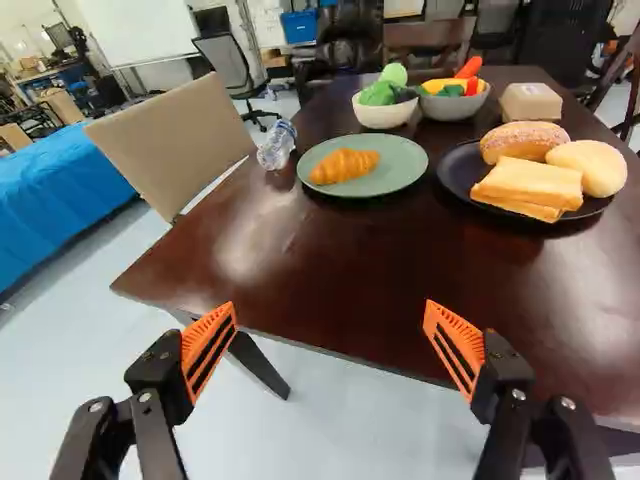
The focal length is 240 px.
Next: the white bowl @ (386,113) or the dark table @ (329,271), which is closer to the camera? That would be the dark table.
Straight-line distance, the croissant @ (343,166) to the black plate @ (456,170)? Approximately 20.4 cm.
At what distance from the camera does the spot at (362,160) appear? That's 45.0 cm.
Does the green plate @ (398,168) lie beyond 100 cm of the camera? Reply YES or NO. NO
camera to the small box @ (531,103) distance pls It's roughly 47.8 cm from the lens.
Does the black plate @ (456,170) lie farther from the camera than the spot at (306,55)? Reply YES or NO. NO
